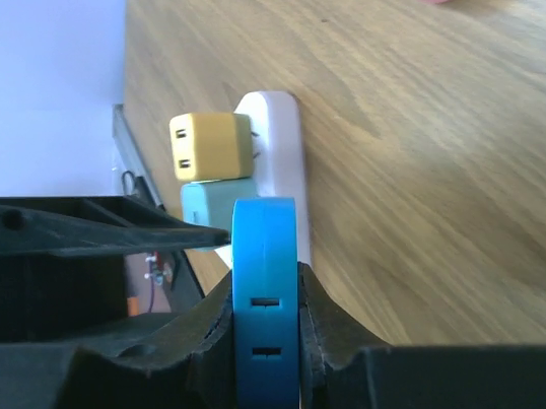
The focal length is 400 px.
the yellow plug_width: 5 centimetres
